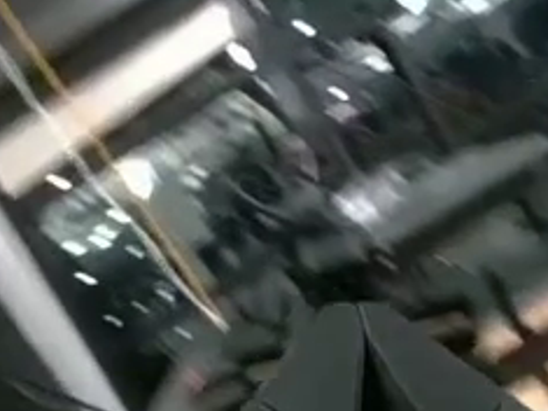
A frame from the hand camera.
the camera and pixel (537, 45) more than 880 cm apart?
No
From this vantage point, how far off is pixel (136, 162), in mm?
Approx. 3790 mm
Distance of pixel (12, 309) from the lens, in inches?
Approx. 141.9 in
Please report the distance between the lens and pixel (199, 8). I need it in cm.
Approx. 376.5 cm
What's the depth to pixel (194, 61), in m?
Approx. 3.784 m
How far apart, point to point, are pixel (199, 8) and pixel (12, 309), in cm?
Approx. 171.3 cm
